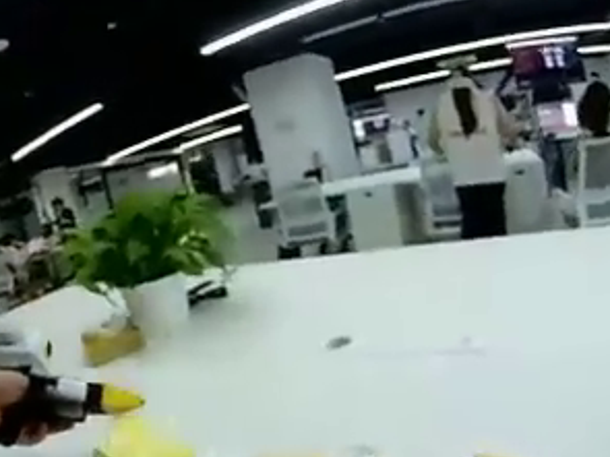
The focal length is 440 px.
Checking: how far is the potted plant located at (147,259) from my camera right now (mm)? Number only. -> 865
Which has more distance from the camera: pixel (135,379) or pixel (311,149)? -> pixel (311,149)
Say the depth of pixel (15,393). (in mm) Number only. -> 361
